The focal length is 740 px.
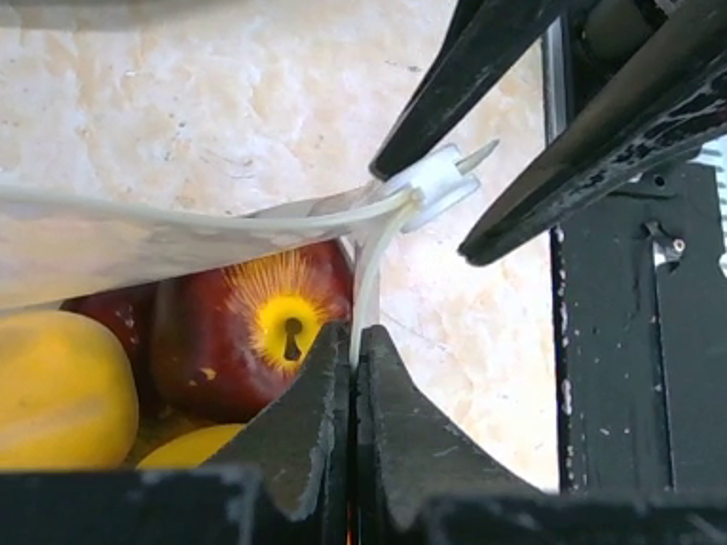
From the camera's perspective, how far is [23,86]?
0.38m

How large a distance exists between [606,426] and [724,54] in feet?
1.12

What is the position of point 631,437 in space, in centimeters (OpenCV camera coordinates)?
(15.0, 9.2, 41.8)

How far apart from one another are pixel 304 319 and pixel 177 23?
0.25m

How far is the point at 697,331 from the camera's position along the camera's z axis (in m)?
0.44

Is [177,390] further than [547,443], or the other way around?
[547,443]

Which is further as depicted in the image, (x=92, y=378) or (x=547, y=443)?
(x=547, y=443)

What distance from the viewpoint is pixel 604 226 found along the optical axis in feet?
1.46

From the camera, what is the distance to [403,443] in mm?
89

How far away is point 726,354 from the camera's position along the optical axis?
44.3 cm

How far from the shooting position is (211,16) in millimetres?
414

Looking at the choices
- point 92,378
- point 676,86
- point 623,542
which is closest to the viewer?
point 623,542

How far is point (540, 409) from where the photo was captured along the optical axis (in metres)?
0.41

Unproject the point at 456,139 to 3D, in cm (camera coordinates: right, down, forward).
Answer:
(5.5, -7.8, 43.6)

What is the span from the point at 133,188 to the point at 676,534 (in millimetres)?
376

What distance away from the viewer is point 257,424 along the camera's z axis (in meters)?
0.10

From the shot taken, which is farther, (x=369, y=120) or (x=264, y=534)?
(x=369, y=120)

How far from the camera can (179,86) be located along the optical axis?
39.9cm

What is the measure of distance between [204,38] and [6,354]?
25.4 cm

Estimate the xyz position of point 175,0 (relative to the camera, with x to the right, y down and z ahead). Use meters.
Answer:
(-0.106, -0.153, 0.410)

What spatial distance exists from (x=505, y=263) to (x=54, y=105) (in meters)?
0.26

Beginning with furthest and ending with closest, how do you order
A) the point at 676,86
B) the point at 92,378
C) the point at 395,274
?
the point at 395,274 > the point at 92,378 > the point at 676,86

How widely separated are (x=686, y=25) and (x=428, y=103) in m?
0.05
